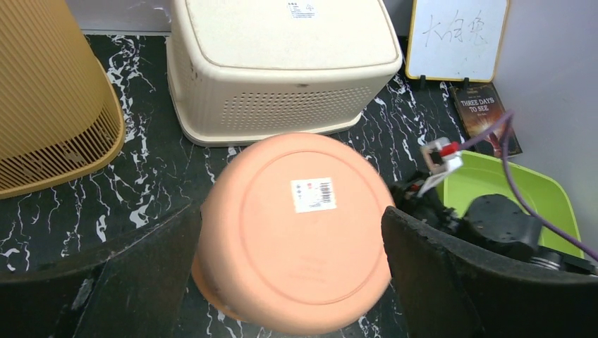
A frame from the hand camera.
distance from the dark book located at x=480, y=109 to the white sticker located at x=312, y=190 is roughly 28.0 inches
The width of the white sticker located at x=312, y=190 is 1.6 inches.
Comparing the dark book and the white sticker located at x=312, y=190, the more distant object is the dark book.
